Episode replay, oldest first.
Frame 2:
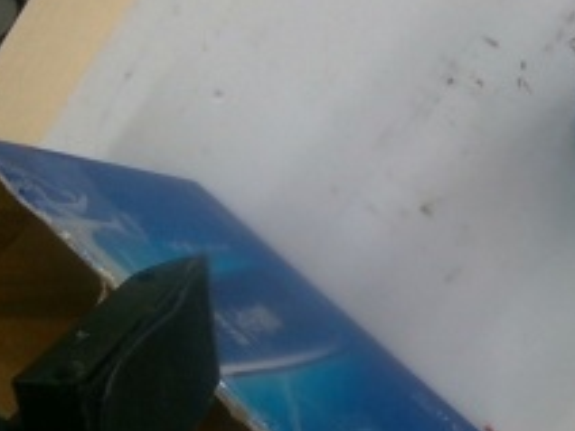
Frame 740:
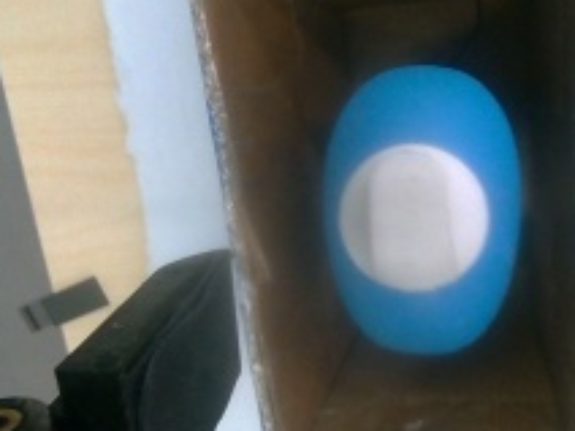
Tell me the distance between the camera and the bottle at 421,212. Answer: 12.3 centimeters.
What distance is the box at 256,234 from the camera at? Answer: 17.3 centimeters.
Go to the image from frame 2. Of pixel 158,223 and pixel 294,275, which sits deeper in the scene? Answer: Pixel 294,275.
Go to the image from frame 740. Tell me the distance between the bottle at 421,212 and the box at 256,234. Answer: 6.3 centimeters.
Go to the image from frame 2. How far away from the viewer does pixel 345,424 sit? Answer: 22.9 centimeters.
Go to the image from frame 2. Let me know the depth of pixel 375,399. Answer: 27.0 centimeters.
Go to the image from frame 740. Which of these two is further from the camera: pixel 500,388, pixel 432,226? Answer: Pixel 500,388.
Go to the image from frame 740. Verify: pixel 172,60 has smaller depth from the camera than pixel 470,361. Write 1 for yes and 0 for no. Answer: 0
